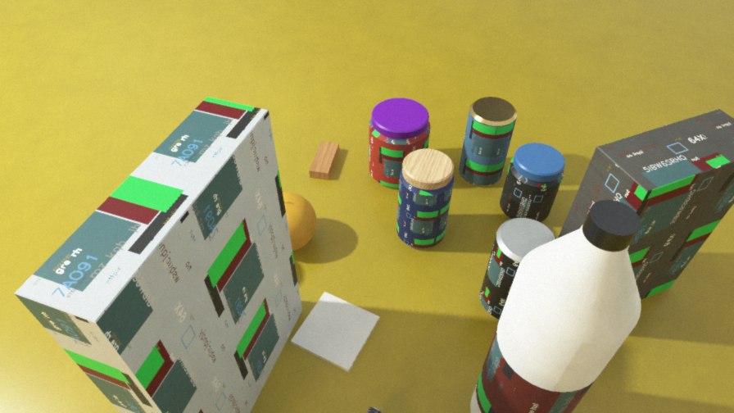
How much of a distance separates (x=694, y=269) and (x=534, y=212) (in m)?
0.216

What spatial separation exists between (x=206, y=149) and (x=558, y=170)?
46.1cm

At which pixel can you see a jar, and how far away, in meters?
[396,137], 0.706 meters

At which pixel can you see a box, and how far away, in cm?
(664, 192), 45.7 cm

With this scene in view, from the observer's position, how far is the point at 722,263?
681 millimetres

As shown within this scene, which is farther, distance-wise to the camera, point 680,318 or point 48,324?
point 680,318

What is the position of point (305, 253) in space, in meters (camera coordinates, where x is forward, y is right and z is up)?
(0.693, -0.082, -0.064)

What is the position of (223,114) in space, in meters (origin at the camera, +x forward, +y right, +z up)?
(0.410, -0.115, 0.074)

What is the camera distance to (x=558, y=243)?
1.173 feet

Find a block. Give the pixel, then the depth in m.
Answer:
(324, 161), 0.798 m

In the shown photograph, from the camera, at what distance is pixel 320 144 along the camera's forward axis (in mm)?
825

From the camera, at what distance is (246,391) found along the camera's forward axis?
1.703 feet

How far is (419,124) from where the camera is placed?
710mm

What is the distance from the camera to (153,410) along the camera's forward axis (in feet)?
1.237

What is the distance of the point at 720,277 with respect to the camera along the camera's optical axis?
66.6 centimetres

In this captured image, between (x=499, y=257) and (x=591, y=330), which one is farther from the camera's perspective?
(x=499, y=257)

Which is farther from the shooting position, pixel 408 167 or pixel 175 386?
pixel 408 167

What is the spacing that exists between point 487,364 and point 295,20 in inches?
36.10

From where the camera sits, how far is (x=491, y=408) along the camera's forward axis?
0.480 meters

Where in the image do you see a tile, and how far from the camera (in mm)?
[335, 331], 607 mm

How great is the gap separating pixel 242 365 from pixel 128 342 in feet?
0.643
